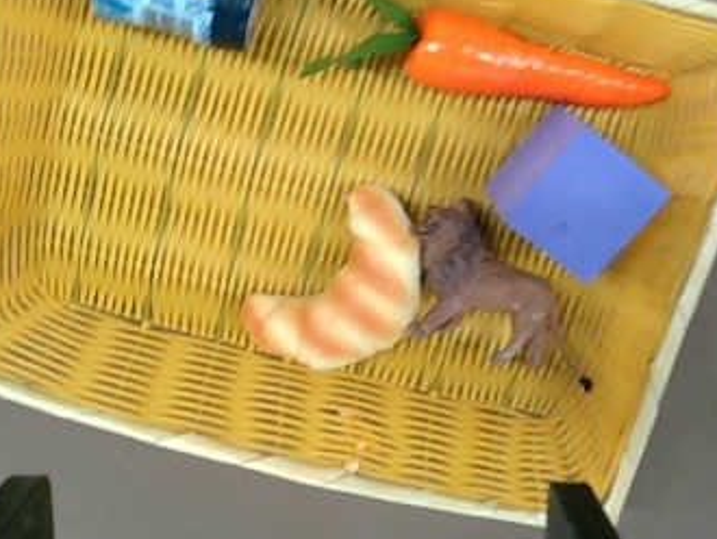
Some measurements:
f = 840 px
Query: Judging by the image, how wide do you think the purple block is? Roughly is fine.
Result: 7cm
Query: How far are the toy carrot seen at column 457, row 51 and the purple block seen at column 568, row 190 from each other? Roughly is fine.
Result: 9cm
